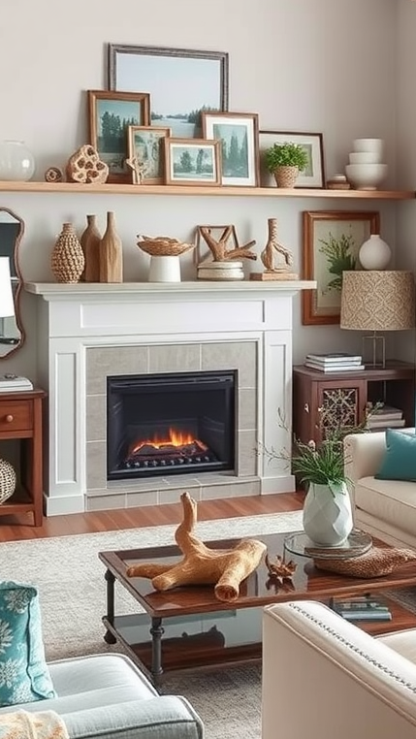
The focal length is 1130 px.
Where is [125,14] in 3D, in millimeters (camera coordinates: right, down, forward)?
(-449, -1936, 6084)

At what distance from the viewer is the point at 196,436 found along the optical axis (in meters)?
6.39

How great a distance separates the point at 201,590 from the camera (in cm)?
357

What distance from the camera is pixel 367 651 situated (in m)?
2.44

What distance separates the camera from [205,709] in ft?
11.6

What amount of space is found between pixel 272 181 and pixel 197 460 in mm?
1664

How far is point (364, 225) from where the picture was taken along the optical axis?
680cm

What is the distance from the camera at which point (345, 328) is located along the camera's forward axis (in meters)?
6.51

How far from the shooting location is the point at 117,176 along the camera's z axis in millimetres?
6110

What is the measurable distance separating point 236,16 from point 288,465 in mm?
2583

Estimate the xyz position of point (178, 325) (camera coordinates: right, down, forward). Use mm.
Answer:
(-158, -240, 6114)

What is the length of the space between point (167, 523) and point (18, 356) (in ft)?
3.97

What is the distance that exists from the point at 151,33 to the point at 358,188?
4.90ft

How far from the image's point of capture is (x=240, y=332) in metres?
6.26

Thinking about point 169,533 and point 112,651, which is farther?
point 169,533

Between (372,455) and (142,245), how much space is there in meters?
1.85

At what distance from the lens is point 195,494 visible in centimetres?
624

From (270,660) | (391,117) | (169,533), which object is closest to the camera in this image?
(270,660)

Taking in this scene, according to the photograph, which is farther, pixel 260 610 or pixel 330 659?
pixel 260 610

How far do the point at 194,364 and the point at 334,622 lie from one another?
3.65m

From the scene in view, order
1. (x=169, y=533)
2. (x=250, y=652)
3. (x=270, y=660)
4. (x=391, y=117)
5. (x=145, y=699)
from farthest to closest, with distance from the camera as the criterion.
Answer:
(x=391, y=117)
(x=169, y=533)
(x=250, y=652)
(x=270, y=660)
(x=145, y=699)

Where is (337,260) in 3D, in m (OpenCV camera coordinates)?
(0.78, -0.66, 6.74)
